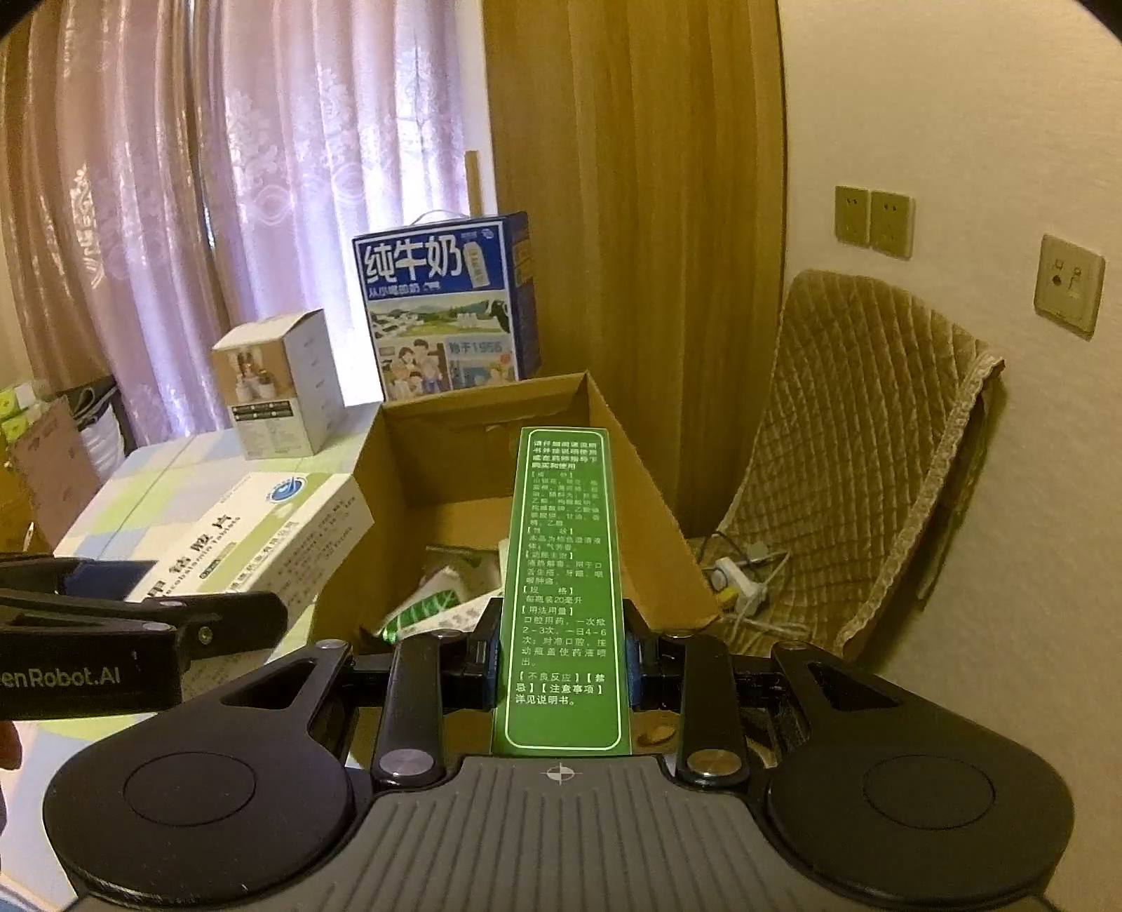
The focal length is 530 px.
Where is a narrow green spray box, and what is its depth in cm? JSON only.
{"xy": [562, 590], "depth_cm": 12.1}
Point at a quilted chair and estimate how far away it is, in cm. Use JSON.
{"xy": [863, 450], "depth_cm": 63.2}
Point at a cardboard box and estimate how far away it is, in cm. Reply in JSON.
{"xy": [626, 452], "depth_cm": 39.0}
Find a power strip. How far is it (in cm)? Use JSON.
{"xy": [737, 583], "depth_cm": 80.2}
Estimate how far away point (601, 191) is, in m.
0.716
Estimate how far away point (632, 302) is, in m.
0.824
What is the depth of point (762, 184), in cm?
74.7
